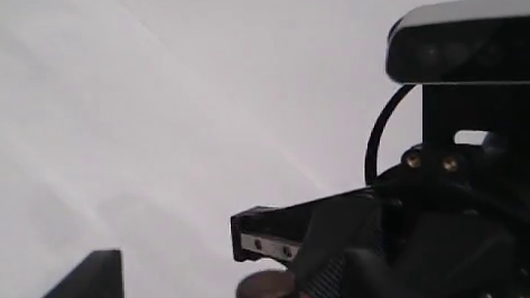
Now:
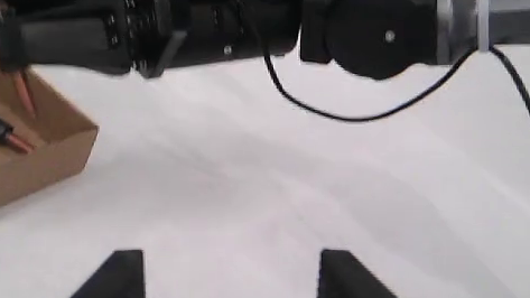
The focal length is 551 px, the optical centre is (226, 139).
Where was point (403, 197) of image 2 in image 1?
[227, 187]
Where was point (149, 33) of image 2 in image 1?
moved
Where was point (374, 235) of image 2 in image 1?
[195, 233]
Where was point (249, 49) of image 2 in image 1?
moved
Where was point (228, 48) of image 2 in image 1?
moved
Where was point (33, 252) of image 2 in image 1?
out of view
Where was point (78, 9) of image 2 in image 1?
moved
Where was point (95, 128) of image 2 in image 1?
out of view
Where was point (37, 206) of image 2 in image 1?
out of view
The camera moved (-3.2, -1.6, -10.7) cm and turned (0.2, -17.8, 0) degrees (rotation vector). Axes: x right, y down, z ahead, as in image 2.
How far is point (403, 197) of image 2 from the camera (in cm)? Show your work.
Same point in image 1: (227, 187)
Lens distortion: small
Without the rotation = (227, 187) rotated by (-0.2, 17.8, 0) degrees = (404, 191)
Shift in y = 191 - 197 = -6 px, too small to triangulate
Depth by eye: about 63.2 cm
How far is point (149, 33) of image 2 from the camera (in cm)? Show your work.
Same point in image 1: it moved, so can't triangulate
Depth by eye: about 31.7 cm
